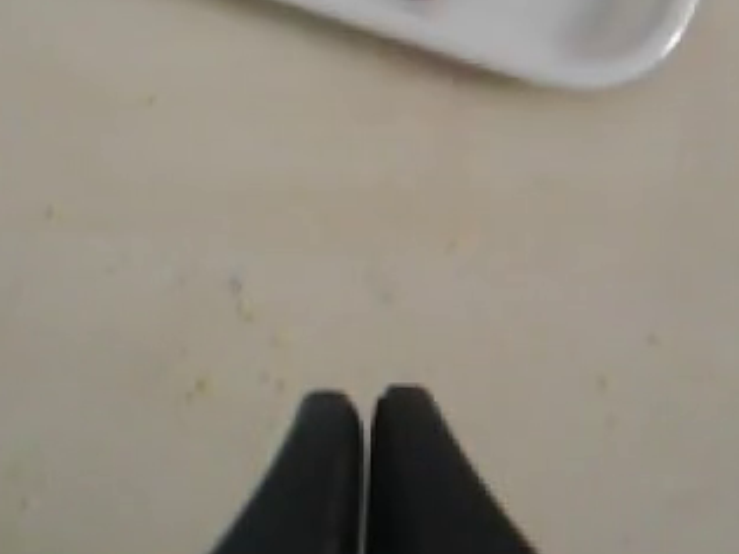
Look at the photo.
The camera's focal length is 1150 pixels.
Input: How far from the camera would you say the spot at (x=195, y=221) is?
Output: ~12.2 in
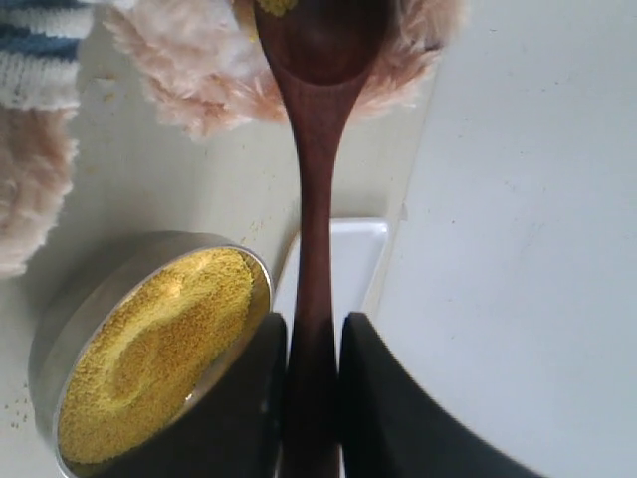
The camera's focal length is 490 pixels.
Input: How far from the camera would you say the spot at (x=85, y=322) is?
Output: ~8.4 in
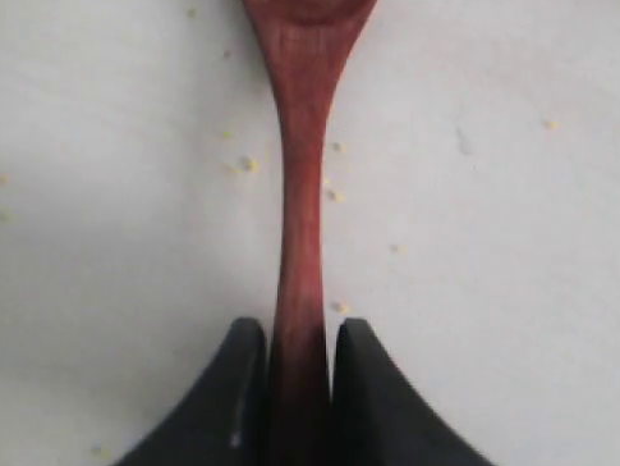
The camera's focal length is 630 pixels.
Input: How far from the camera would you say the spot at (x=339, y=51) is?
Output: ~4.9 in
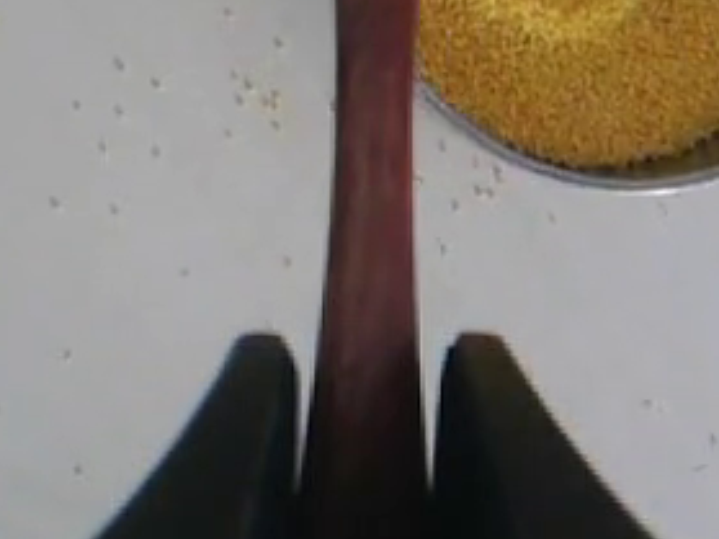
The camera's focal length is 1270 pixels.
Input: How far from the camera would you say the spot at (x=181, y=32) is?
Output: ~11.7 in
